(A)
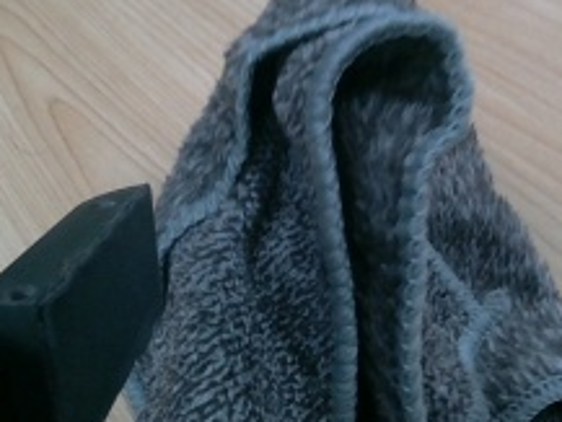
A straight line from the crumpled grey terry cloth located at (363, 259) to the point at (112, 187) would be 12.0 centimetres long.
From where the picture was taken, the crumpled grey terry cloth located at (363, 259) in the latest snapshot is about 10.5 centimetres away.
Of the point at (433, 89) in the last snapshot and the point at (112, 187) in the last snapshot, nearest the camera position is the point at (433, 89) in the last snapshot.
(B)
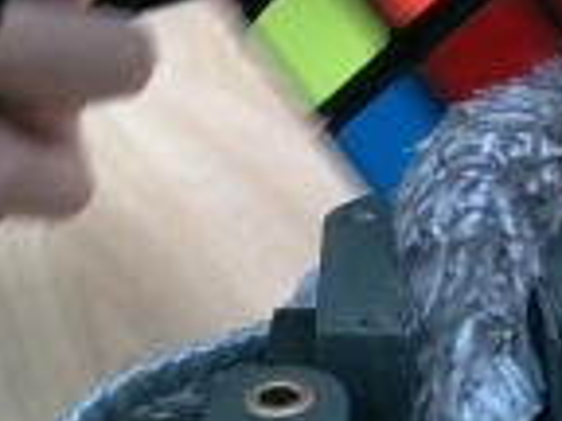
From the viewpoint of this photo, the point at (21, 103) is 17.3 centimetres away.
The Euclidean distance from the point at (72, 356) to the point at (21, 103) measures 12.0 centimetres.
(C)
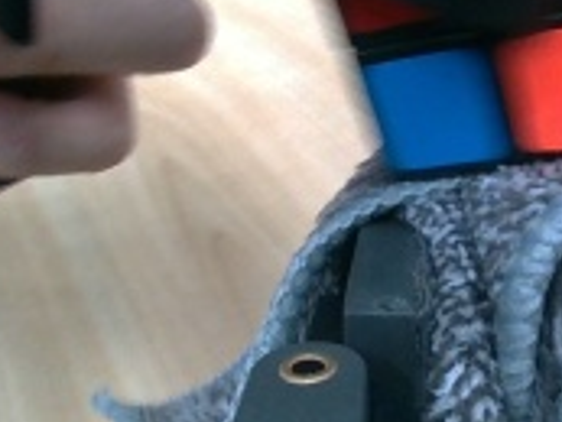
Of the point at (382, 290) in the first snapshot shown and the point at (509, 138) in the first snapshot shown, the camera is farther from the point at (509, 138) in the first snapshot shown.
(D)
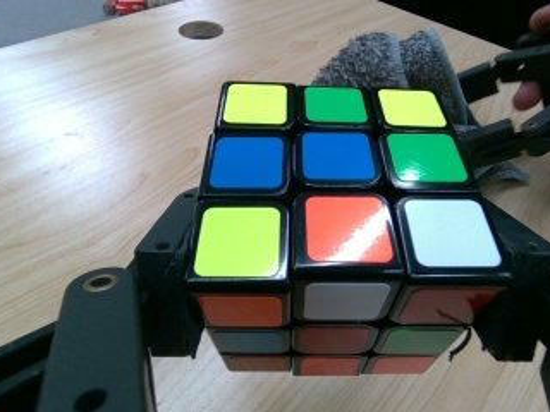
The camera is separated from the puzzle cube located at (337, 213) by 7.5 centimetres.
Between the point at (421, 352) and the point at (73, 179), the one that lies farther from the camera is the point at (73, 179).
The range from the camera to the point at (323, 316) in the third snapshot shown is 9.0 centimetres.
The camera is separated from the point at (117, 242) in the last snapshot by 22.0 centimetres.
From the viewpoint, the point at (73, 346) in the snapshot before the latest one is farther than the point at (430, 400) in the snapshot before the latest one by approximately 15.9 centimetres.
